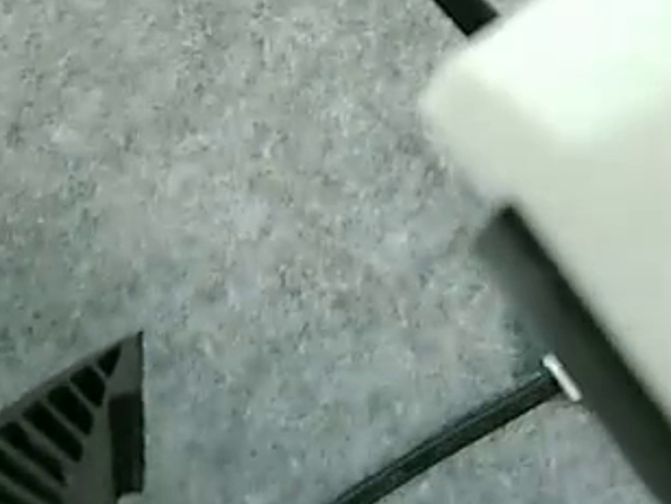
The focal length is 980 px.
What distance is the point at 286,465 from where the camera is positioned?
234mm

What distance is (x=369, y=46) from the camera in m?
0.258

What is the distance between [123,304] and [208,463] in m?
0.047

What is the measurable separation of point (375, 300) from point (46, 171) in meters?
0.099

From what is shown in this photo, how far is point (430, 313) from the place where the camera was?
0.779 feet

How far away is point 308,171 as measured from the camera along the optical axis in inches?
9.93

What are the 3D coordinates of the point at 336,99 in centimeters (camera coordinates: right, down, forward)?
(0.0, -3.9, 25.6)

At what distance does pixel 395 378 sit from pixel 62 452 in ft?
0.449

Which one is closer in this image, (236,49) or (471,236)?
(471,236)

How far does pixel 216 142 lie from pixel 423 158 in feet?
0.178

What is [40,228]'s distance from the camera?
0.261 m

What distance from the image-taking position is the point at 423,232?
24.3 centimetres

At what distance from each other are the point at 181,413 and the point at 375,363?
49 mm

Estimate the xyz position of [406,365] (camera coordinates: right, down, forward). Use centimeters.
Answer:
(1.6, 2.6, 23.5)

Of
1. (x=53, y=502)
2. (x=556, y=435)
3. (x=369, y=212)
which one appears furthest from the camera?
(x=369, y=212)

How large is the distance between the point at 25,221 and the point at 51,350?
0.037m

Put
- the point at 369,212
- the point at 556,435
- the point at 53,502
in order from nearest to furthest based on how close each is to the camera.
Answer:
the point at 53,502
the point at 556,435
the point at 369,212

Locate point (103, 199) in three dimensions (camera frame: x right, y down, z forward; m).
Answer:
(-0.062, -0.014, 0.260)

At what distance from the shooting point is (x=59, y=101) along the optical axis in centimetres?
27.0

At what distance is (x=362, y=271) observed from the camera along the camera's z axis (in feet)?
0.796

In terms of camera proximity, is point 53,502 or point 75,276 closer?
point 53,502

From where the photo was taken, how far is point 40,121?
0.885ft
